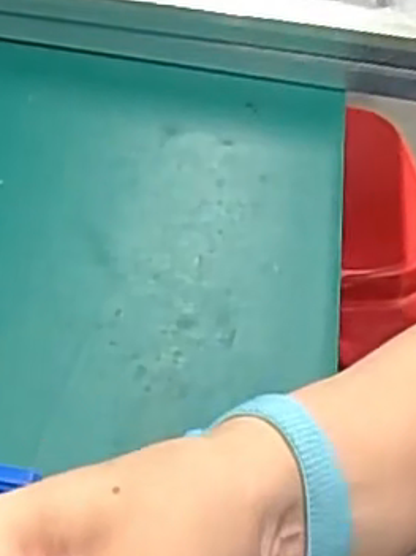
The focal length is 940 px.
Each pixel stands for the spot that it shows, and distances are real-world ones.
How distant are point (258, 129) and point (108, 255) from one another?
0.444 ft

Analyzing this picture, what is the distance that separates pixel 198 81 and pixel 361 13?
3.97 inches

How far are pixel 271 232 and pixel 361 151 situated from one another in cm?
51.3

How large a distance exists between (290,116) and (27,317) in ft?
0.709

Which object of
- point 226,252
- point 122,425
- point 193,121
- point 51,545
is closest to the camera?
point 51,545

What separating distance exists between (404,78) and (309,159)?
0.278ft

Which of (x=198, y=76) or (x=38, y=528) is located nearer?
(x=38, y=528)

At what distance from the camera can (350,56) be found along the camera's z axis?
537mm

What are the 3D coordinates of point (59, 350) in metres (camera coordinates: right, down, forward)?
(-0.062, 0.030, 0.390)

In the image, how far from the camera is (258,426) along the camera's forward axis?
24.6 cm

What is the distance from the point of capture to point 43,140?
0.487 metres

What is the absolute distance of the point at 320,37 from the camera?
52.9 centimetres

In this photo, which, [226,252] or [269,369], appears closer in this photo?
[269,369]

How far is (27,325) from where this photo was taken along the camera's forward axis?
398mm

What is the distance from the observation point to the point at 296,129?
1.741 ft

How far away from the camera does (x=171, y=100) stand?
54.7 centimetres

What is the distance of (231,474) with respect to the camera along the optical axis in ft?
0.752

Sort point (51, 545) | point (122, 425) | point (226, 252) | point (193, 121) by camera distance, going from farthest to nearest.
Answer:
point (193, 121) > point (226, 252) > point (122, 425) > point (51, 545)

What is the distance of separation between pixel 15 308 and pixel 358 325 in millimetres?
563

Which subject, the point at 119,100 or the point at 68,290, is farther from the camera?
the point at 119,100

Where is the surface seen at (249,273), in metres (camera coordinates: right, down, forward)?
(0.019, -0.002, 0.433)

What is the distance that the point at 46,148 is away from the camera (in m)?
0.481

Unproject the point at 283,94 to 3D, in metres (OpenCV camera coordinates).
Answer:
(0.044, -0.108, 0.549)
